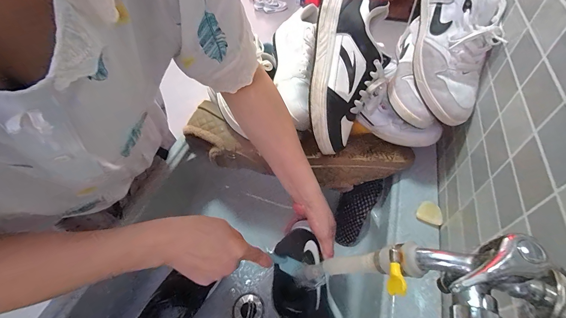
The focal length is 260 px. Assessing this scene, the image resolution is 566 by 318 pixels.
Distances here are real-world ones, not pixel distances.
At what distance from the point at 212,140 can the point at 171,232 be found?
0.274 meters

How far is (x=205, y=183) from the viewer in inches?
25.09

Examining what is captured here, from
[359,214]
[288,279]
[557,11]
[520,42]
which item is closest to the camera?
[557,11]

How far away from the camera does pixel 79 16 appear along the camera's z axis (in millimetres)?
182

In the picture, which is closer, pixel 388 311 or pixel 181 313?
pixel 388 311

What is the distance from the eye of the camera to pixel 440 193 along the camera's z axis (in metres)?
0.484

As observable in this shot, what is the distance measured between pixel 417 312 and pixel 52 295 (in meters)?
0.453

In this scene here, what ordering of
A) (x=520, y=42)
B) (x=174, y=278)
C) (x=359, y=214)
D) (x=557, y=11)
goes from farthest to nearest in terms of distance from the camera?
(x=359, y=214) → (x=174, y=278) → (x=520, y=42) → (x=557, y=11)

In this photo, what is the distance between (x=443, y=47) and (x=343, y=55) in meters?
0.151

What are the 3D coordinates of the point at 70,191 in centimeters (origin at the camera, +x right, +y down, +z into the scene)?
(-21.7, 3.3, 27.0)

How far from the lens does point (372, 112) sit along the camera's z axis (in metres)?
0.504

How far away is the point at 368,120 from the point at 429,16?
0.639ft

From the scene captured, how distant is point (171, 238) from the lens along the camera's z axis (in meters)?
0.304

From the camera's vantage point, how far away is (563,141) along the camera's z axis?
231 millimetres

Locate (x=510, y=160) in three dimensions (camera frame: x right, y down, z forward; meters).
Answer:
(0.261, 0.002, 0.305)

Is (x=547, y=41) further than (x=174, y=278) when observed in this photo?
No

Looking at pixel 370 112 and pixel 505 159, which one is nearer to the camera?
pixel 505 159

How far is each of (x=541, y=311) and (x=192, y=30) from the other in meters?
0.390

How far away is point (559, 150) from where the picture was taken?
233mm

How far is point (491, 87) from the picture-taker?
38.3 cm

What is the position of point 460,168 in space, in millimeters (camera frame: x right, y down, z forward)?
(287, 15, 428)

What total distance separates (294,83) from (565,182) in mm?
386

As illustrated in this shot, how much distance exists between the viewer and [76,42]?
18.3 centimetres
